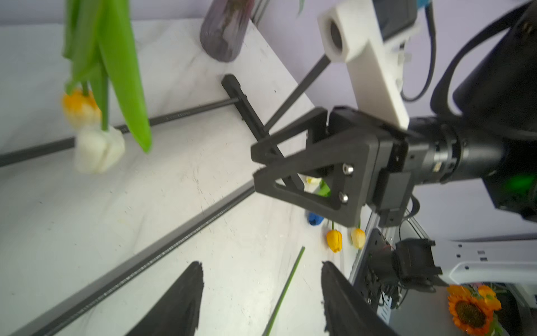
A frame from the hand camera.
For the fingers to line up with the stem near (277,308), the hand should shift 2.2 cm to the right.
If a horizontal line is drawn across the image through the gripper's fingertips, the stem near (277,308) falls below it.
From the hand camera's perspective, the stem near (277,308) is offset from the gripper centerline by 26.4 cm down.
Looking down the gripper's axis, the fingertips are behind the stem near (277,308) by 12.3 cm.
